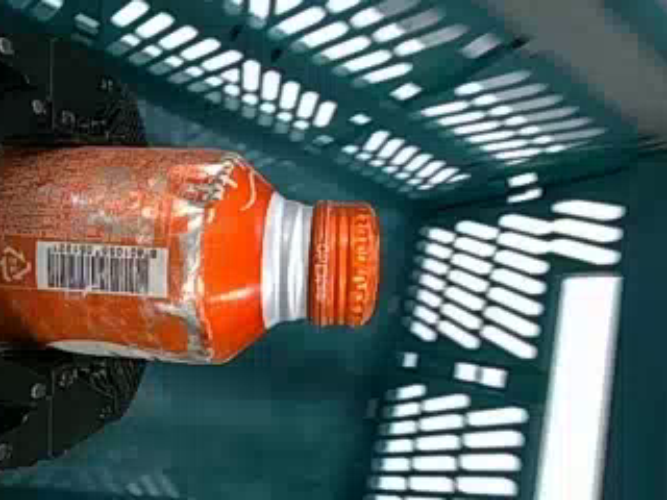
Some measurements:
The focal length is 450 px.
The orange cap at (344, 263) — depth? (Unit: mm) The depth is 131 mm.
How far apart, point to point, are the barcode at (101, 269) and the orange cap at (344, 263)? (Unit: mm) The distance is about 68 mm.
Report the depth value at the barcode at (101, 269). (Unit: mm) It's roughly 120 mm from the lens.
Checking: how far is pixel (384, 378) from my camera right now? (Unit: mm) Close to 393 mm.
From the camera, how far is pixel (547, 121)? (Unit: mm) I'd say 256 mm.
